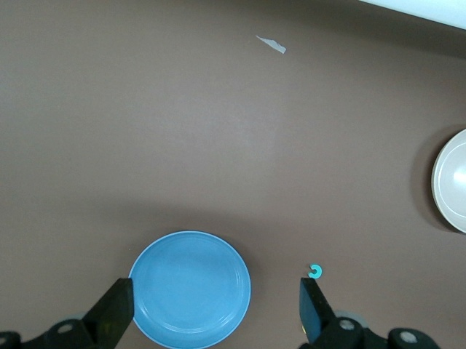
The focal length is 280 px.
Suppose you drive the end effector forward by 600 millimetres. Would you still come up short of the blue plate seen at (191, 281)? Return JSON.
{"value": false}
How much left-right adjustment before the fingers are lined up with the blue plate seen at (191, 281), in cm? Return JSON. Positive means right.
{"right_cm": -6.3}
